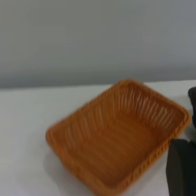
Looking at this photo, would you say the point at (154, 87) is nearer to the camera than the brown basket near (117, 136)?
no
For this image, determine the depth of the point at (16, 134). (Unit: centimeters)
The point at (16, 134) sits about 60.4 cm away.
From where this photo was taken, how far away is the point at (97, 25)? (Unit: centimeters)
It's 69.6 cm away.
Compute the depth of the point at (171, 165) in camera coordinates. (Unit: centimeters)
Close to 10.8 cm.
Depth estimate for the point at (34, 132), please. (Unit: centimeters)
About 61.2 cm from the camera.
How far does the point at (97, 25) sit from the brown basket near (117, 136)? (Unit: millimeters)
313 mm
